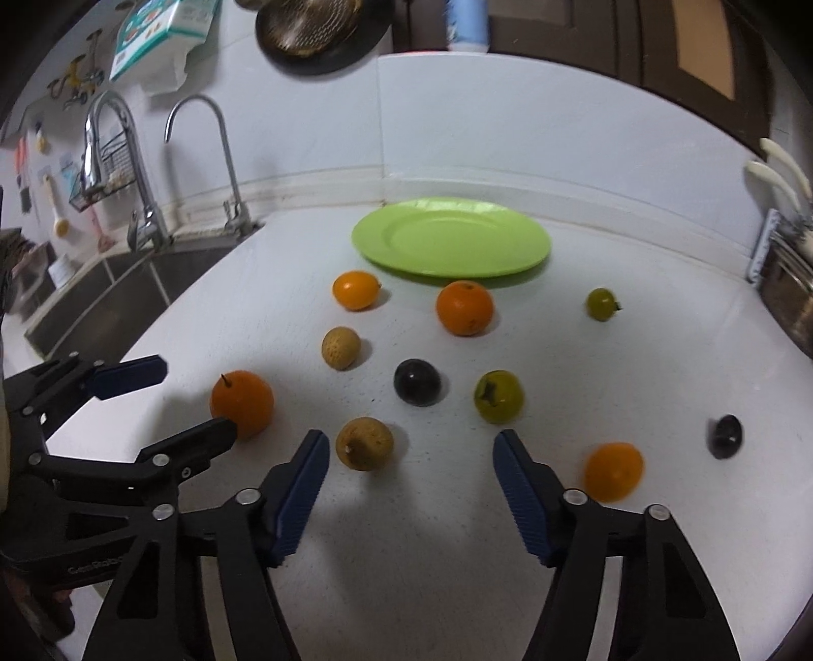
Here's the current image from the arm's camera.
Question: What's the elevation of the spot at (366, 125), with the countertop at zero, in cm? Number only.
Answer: 13.1

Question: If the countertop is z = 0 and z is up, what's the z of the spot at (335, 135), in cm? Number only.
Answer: 12.1

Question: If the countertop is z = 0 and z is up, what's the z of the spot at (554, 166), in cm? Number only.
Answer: 8.2

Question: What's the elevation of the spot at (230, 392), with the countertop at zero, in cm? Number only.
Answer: 3.4

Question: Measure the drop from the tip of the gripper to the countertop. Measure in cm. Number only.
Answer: 3.6

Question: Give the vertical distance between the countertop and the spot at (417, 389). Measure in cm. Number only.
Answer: 1.6

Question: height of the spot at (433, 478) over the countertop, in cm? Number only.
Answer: 0.0

